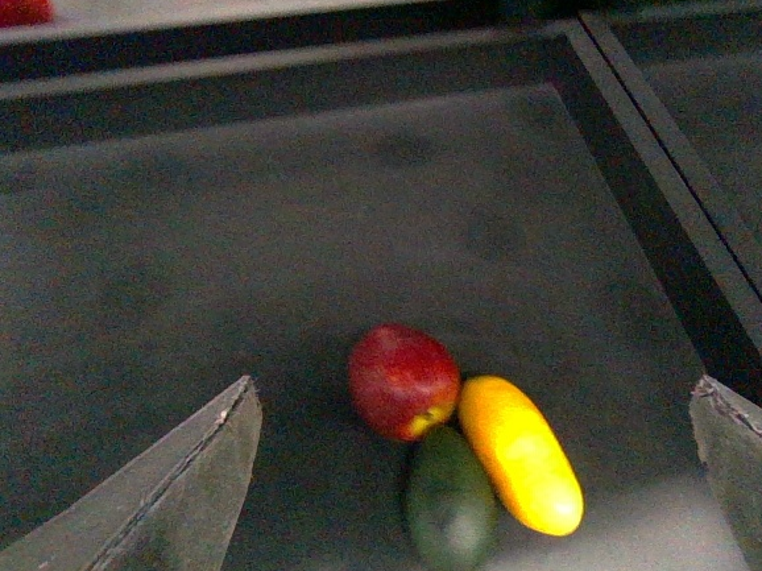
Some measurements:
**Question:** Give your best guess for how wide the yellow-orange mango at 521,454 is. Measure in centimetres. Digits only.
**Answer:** 5.4

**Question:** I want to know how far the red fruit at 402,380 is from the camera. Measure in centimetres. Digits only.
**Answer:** 37.0

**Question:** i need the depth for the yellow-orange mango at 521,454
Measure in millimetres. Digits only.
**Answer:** 351

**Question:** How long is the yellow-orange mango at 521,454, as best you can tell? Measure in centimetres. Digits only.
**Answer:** 11.9

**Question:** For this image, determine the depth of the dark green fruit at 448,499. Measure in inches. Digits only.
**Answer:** 13.2

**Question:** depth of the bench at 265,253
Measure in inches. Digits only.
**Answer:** 20.2

